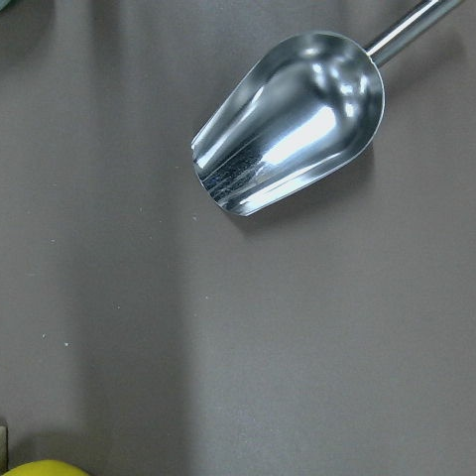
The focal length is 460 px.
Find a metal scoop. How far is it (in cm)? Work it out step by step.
Position in the image: (304, 111)
Endpoints: (281, 43), (373, 135)
Size in pixels = sqrt((373 - 281)^2 + (135 - 43)^2) = 130 px
True size: about 9.4 cm
Depth = focal length * true size / size in pixels = 460 * 9.4 / 130 = 33.3 cm
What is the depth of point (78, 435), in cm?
36.9
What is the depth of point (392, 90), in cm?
36.2
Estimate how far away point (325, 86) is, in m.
0.34
